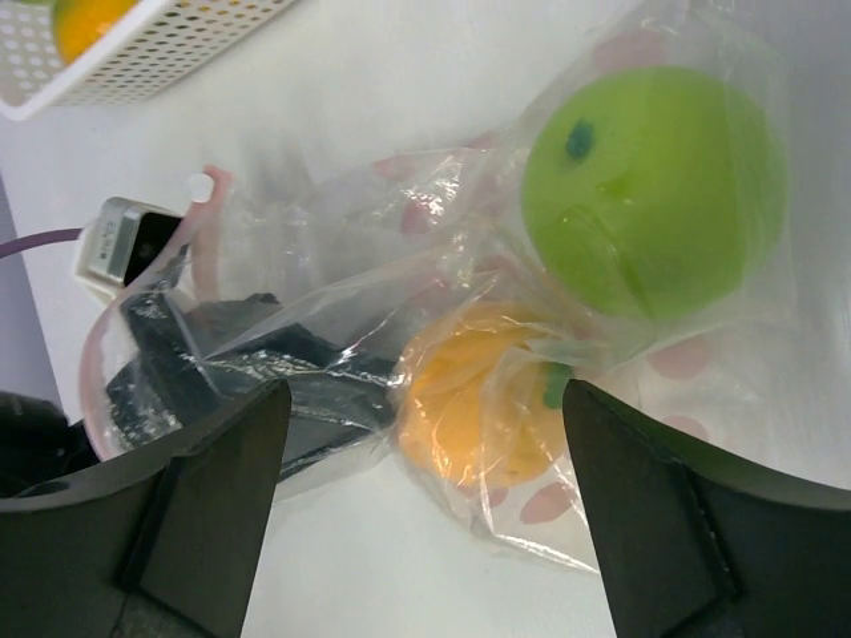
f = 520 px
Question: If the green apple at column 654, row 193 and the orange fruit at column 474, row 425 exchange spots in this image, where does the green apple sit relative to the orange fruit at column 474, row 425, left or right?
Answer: left

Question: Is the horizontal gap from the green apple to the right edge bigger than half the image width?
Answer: no

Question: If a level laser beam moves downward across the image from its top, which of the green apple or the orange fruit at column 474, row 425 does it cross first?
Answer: the green apple

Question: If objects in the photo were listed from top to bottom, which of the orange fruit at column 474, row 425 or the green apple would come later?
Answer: the orange fruit

